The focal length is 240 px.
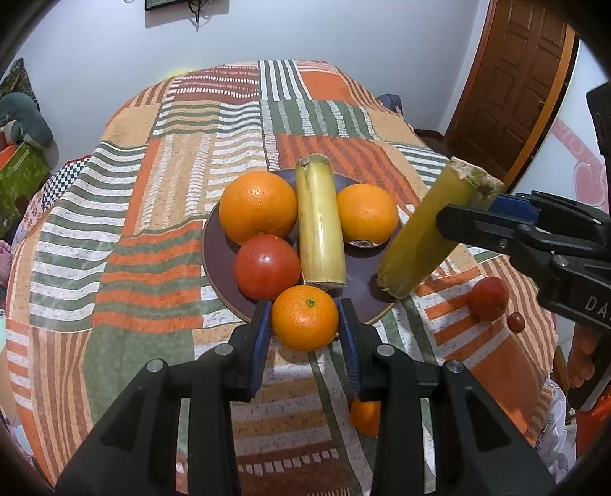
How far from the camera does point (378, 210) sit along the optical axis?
19.7 centimetres

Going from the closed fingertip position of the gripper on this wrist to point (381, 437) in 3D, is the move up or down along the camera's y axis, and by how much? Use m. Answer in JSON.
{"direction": "down", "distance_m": 0.018}

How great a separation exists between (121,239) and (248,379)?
0.24 meters

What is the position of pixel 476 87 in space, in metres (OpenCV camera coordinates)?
(1.431, -1.333, 1.231)

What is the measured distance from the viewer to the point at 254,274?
0.519 feet

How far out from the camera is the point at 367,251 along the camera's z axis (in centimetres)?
22.2

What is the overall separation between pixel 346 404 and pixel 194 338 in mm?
123

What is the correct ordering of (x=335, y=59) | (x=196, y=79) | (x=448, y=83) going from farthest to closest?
(x=448, y=83), (x=335, y=59), (x=196, y=79)

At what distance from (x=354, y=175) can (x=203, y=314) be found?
0.802ft

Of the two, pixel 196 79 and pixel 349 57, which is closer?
pixel 196 79

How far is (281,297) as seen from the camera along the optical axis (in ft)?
0.37

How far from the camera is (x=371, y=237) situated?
0.20 meters

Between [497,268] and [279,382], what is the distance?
28.9 centimetres

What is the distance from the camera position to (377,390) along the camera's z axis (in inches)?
2.55

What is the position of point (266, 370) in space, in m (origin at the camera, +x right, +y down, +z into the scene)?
(-0.028, 0.087, 0.145)

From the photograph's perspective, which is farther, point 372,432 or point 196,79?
point 196,79

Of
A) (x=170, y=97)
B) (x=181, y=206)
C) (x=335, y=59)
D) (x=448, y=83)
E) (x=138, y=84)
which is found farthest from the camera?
(x=448, y=83)

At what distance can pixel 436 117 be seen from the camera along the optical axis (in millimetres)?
1685

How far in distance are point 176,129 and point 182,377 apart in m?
0.38

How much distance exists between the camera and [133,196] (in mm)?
242

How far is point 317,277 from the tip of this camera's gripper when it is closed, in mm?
40

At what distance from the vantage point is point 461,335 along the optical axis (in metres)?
0.17

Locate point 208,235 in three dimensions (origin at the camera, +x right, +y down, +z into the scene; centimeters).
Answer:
(-8.9, -1.0, 20.1)

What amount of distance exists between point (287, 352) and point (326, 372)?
0.104 ft

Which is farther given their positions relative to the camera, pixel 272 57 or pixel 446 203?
pixel 272 57

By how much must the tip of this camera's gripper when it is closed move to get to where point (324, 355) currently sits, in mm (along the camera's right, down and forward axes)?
(14, 46, 30)

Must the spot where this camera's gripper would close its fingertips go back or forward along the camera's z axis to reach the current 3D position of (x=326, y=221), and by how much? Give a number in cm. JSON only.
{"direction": "forward", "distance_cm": 5.0}
